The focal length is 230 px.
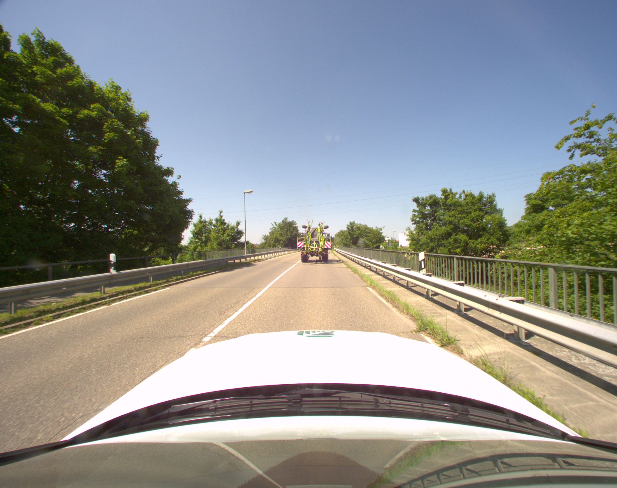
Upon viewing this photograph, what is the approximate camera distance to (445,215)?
3005 centimetres

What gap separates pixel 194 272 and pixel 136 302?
6364 mm

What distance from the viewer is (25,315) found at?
5.01 m

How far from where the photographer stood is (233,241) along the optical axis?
34.2m

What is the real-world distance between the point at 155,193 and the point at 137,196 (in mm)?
1205

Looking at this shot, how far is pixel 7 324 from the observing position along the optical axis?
14.6 ft

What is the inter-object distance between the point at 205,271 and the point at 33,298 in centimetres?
853

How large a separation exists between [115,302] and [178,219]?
1018cm

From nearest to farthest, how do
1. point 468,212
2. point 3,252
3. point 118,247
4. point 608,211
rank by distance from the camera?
point 608,211
point 3,252
point 118,247
point 468,212

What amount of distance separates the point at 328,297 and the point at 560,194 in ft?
17.9

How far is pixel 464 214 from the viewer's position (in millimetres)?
26705

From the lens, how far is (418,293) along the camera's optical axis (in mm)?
6447

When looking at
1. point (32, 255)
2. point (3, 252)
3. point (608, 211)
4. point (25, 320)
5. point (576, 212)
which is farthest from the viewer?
point (32, 255)

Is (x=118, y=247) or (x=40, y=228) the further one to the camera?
(x=118, y=247)

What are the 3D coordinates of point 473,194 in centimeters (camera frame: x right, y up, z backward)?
(1937, 571, -2776)

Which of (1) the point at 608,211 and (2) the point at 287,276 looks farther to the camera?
(2) the point at 287,276

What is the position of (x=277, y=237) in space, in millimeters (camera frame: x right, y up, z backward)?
(-10226, 1488, -66234)

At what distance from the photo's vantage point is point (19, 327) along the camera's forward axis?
4340 mm

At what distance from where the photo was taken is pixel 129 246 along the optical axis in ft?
44.3

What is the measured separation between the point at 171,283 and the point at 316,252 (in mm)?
9913

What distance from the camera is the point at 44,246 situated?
9532mm

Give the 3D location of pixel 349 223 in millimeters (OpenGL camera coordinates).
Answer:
(7065, 3686, -44664)

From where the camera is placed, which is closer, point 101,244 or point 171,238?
point 101,244
